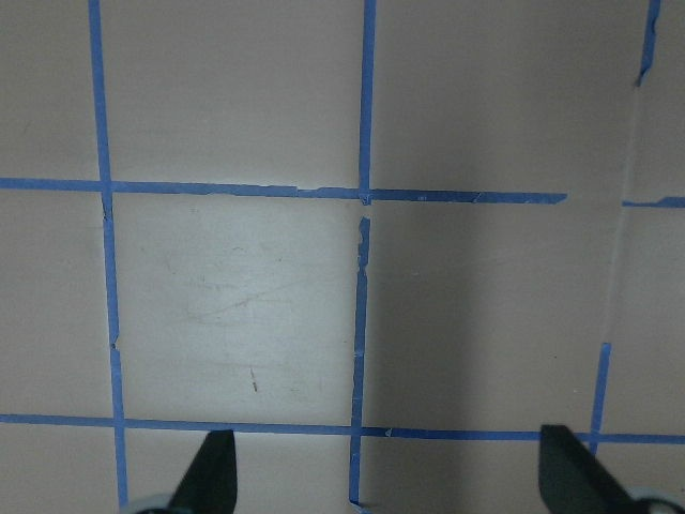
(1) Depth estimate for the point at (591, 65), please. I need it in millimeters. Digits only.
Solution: 436
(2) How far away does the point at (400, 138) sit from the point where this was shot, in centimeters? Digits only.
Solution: 45
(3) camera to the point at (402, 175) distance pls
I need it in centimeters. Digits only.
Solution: 46
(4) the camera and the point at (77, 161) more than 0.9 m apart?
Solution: No
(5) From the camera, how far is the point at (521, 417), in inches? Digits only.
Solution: 20
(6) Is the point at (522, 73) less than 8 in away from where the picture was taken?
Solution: No
